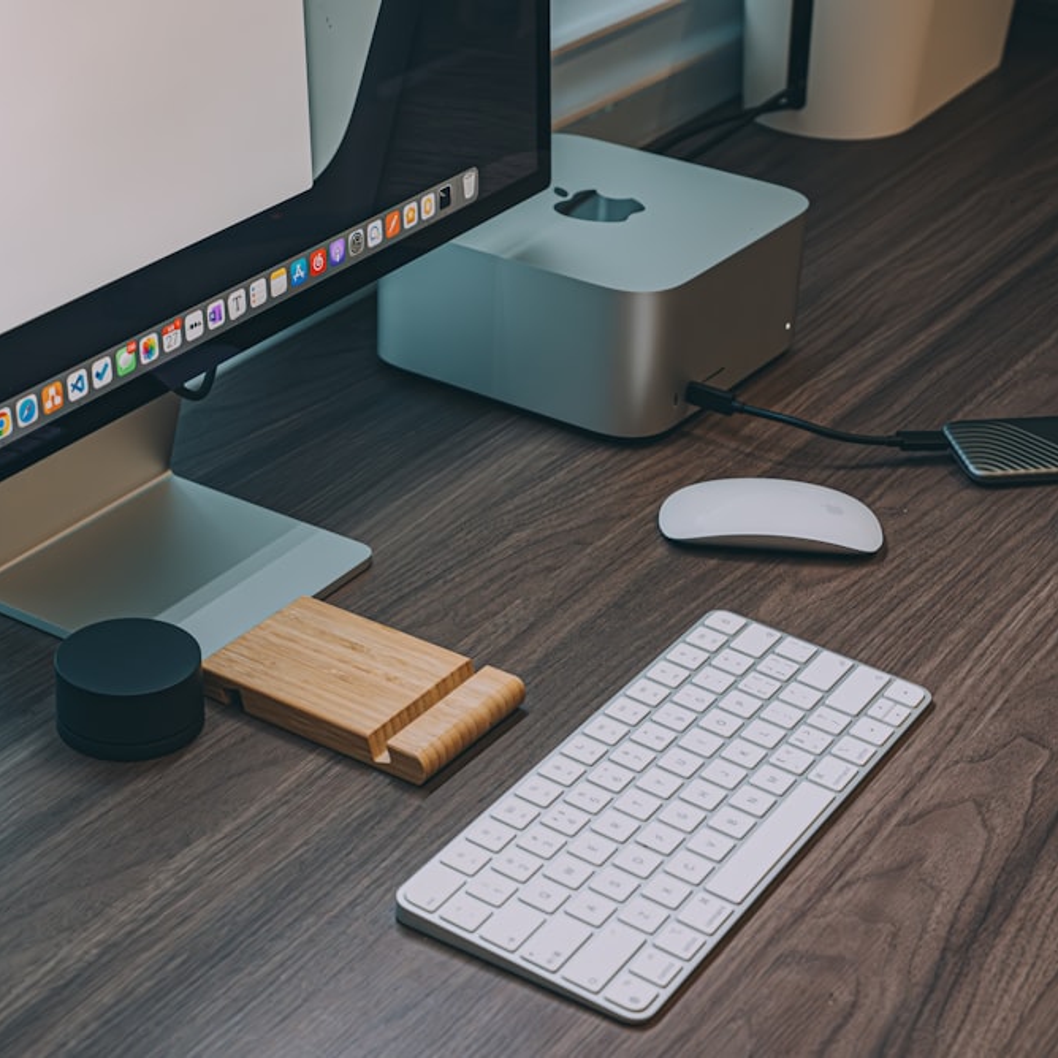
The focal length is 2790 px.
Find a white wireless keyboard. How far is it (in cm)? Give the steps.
Location: (662, 816)
Edge pixels: (472, 954), (871, 669)
Size in pixels = √((871 - 472)² + (954 - 669)²) = 490 px
Real size ≈ 22.9 cm
Distance from the camera = focal length × real size / size in pixels = 2790 × 22.9 / 490 = 130.4 cm
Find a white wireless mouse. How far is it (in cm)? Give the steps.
Location: (770, 517)
Edge pixels: (661, 509), (879, 526)
Size in pixels = √((879 - 661)² + (526 - 509)²) = 219 px
Real size ≈ 11.8 cm
Distance from the camera = focal length × real size / size in pixels = 2790 × 11.8 / 219 = 150.3 cm
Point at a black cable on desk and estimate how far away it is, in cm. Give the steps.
Location: (792, 420)
Edge pixels: (685, 395), (951, 449)
Size in pixels = √((951 - 685)² + (449 - 395)²) = 271 px
Real size ≈ 15.7 cm
Distance from the camera = focal length × real size / size in pixels = 2790 × 15.7 / 271 = 161.6 cm
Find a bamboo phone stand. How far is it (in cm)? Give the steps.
Location: (360, 689)
Edge pixels: (211, 654), (506, 715)
Size in pixels = √((506 - 211)² + (715 - 654)²) = 301 px
Real size ≈ 14.8 cm
Distance from the camera = focal length × real size / size in pixels = 2790 × 14.8 / 301 = 137.2 cm
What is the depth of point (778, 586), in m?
1.474
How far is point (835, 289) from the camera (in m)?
1.796
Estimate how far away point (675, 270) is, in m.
1.587
